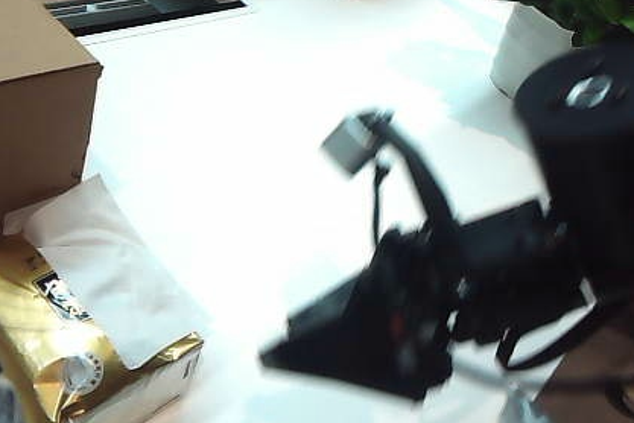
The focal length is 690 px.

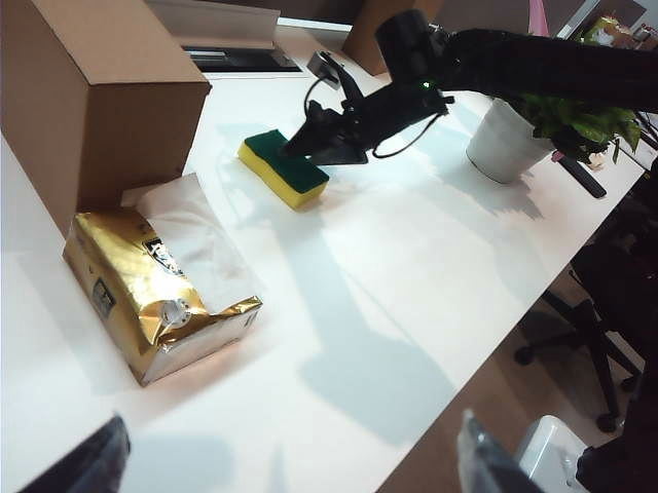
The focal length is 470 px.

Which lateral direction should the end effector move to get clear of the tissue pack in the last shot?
right
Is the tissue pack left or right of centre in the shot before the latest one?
left
